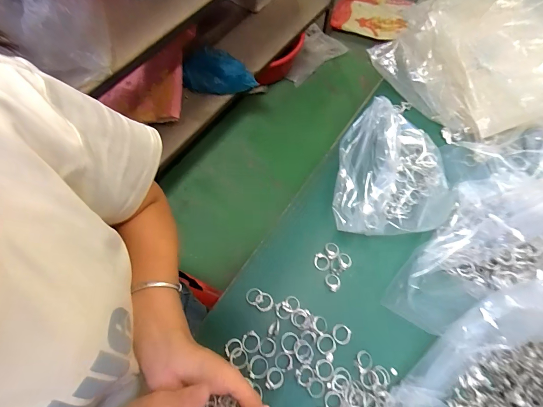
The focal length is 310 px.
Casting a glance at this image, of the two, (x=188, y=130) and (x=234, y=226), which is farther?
(x=234, y=226)

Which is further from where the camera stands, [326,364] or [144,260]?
[326,364]

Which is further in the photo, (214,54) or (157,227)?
(214,54)

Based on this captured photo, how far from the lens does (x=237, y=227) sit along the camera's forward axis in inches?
48.86

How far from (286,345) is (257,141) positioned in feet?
3.606

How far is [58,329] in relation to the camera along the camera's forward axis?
0.666 ft

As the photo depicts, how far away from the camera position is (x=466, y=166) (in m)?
0.486

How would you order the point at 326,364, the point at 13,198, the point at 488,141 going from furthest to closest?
the point at 488,141, the point at 326,364, the point at 13,198

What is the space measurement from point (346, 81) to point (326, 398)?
1437 mm

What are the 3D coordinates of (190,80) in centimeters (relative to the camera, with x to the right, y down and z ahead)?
(-31.2, -47.4, 120.6)

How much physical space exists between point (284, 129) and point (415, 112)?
925mm

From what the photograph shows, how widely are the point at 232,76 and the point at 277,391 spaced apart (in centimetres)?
98.5

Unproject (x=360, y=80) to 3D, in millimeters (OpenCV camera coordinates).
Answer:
(431, -595, 1516)

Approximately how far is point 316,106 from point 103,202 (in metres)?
1.323

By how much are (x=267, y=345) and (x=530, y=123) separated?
52.5 cm

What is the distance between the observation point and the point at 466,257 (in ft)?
1.380

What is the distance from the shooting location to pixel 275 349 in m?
0.374

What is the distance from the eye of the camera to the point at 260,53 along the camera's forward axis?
1243 millimetres

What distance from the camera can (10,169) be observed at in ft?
0.605

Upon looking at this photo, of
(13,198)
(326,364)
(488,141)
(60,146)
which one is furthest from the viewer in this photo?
(488,141)

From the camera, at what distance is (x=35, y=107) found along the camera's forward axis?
0.636ft

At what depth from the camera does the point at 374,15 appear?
158.1 cm

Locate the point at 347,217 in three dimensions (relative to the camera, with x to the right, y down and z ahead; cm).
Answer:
(10.1, 1.8, 41.8)
